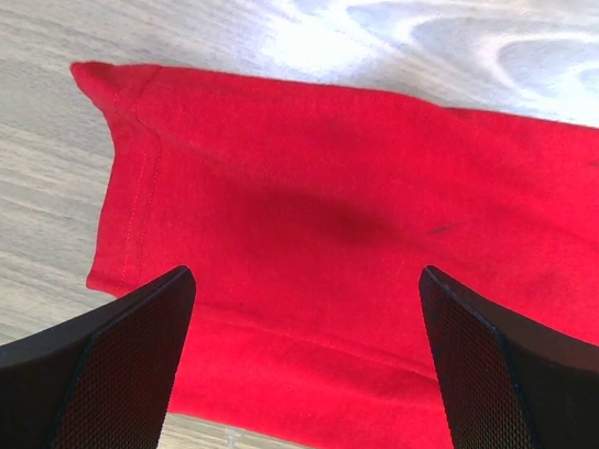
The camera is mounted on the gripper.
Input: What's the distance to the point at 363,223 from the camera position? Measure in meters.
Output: 0.192 m
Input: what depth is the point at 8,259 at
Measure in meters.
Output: 0.232 m
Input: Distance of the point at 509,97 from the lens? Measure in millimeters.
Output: 171 mm
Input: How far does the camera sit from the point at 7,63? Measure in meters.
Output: 0.201 m
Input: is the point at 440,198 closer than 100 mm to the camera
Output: nope
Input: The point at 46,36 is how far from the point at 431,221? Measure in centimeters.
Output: 18.9 cm
